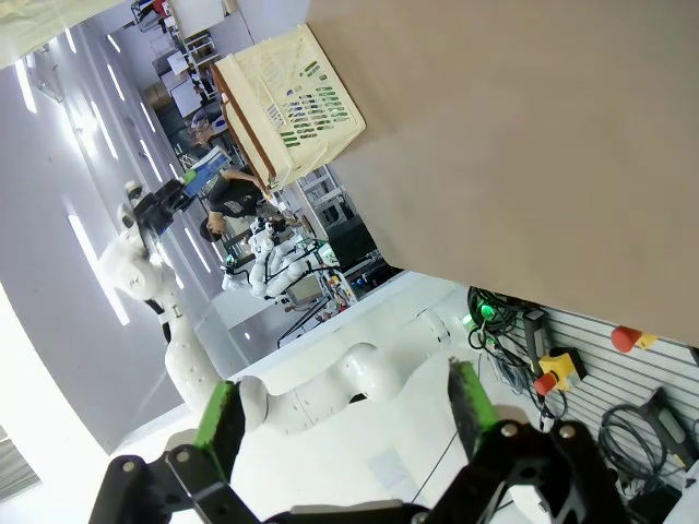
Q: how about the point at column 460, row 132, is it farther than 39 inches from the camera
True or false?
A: false
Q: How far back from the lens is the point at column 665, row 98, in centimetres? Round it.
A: 19 centimetres.
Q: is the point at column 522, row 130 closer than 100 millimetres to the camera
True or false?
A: false
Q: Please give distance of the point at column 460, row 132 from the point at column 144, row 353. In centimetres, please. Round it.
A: They're about 353 centimetres apart.
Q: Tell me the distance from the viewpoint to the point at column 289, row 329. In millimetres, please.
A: Depth: 6547 millimetres.
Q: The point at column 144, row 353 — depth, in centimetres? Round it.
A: Approximately 320 centimetres.
